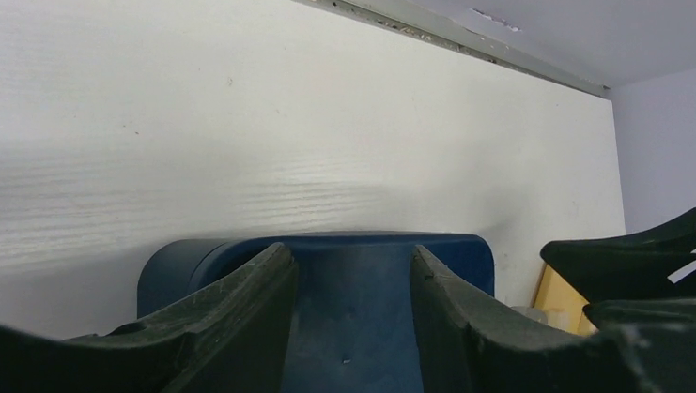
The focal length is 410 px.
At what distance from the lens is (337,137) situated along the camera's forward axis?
0.26 meters

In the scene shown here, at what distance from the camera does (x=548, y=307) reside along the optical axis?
1.489 ft

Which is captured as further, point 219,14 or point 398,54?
point 398,54

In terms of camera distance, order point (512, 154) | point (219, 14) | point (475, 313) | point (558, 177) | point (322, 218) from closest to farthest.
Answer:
point (475, 313) → point (219, 14) → point (322, 218) → point (512, 154) → point (558, 177)

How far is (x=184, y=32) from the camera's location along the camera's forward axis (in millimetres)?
200

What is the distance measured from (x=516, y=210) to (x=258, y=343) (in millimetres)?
388

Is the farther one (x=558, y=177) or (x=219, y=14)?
(x=558, y=177)

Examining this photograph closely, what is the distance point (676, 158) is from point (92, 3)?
898mm

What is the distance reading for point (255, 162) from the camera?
22.0 cm

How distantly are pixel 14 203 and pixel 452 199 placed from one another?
0.29 meters

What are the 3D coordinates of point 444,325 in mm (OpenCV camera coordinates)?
(20, 26, 81)

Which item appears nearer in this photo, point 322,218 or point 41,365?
point 41,365

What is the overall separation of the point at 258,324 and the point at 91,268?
102 mm

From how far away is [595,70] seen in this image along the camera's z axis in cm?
64.6

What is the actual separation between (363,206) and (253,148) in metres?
0.09

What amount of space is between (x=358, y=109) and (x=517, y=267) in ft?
0.87

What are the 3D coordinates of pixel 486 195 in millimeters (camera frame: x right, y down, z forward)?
(134, -1, 389)

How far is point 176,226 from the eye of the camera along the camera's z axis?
189 mm

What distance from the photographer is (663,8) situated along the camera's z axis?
1.406ft

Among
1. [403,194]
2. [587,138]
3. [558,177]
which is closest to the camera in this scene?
[403,194]

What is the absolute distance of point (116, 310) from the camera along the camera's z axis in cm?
16.9

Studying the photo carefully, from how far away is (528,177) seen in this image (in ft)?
1.50

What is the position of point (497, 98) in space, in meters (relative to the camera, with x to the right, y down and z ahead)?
(0.157, -0.102, 0.422)
